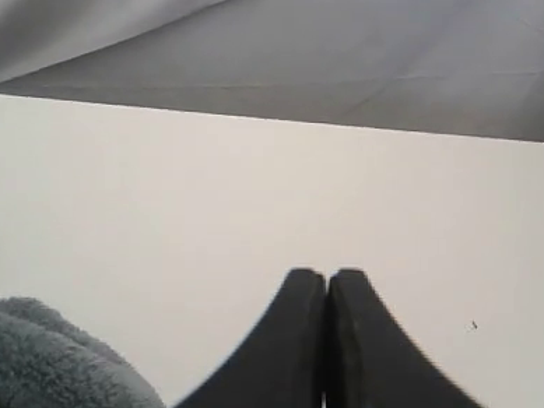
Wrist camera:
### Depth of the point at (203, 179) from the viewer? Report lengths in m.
0.619

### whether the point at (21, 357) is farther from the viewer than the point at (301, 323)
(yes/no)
Yes.

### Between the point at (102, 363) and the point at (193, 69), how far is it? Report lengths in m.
1.115

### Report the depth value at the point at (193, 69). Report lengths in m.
1.292

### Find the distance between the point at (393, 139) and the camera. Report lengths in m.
0.690

